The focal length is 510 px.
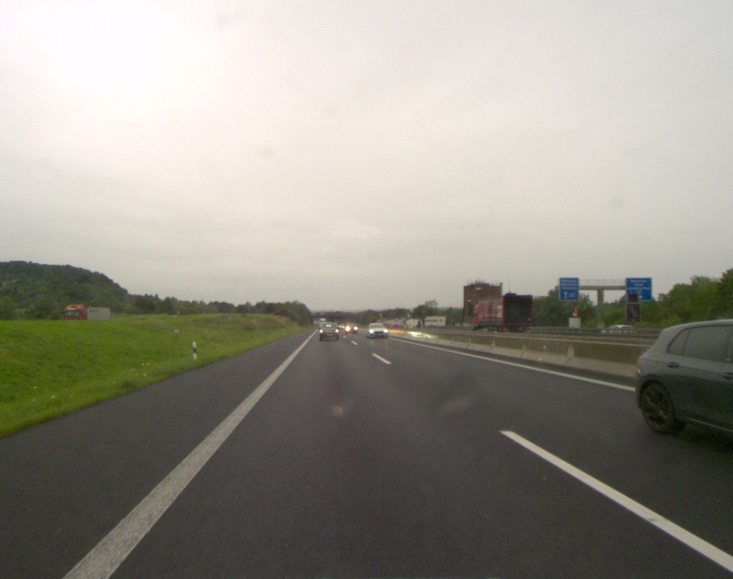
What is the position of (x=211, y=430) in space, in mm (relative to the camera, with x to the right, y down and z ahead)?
(-2515, 2265, 7776)

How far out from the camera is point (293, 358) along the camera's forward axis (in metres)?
23.2

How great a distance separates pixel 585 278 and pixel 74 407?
3209 inches

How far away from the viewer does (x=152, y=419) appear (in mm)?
8828

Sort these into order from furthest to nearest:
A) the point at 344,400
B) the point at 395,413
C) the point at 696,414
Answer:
the point at 344,400 → the point at 395,413 → the point at 696,414

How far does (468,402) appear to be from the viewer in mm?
10011

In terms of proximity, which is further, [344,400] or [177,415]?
[344,400]

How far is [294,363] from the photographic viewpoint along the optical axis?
20.4 meters

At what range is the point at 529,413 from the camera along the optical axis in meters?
8.95

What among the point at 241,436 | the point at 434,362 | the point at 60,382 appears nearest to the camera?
the point at 241,436

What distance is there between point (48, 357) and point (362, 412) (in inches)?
559

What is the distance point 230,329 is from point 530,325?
31246mm

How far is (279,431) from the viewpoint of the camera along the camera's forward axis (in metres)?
7.60

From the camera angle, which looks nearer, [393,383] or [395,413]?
[395,413]

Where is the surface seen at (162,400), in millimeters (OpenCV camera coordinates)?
(-4714, 2529, 11067)

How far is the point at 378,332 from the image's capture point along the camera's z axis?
49555 mm

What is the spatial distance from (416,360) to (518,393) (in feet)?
31.2

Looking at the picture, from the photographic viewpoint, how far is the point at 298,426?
8.02 metres

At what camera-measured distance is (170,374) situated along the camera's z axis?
15690 millimetres

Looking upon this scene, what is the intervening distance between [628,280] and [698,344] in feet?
270

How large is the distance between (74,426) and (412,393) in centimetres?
686

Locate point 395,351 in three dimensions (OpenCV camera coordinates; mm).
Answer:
(1398, 3317, 26604)
